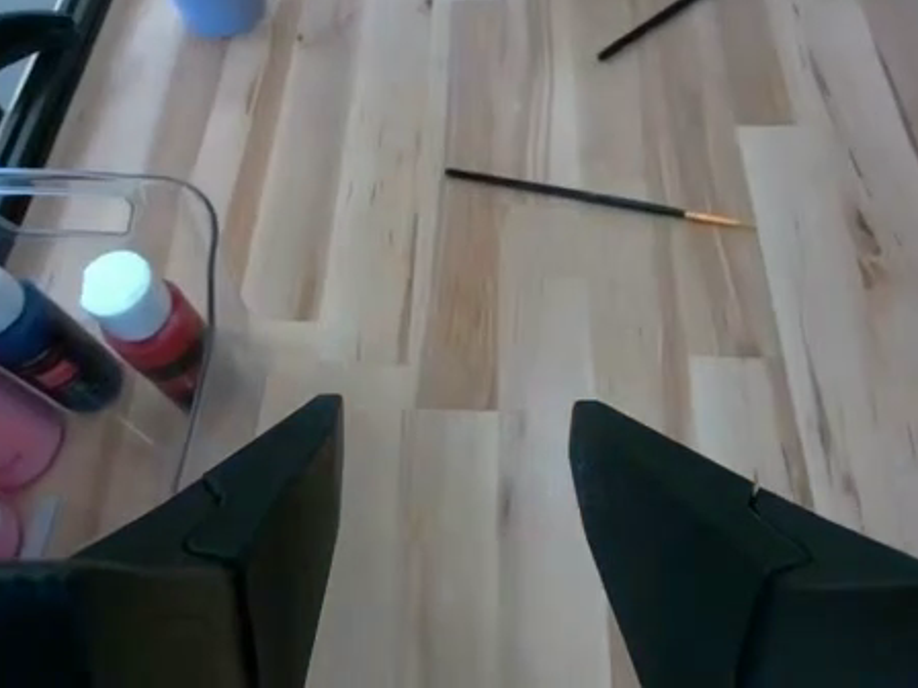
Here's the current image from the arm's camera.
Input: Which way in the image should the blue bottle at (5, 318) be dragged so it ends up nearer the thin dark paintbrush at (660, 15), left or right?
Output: right
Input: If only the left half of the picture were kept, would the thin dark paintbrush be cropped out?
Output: yes
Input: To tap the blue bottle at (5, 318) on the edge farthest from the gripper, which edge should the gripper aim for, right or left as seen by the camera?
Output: left
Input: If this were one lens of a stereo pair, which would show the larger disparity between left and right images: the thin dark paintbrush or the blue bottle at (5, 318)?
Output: the blue bottle
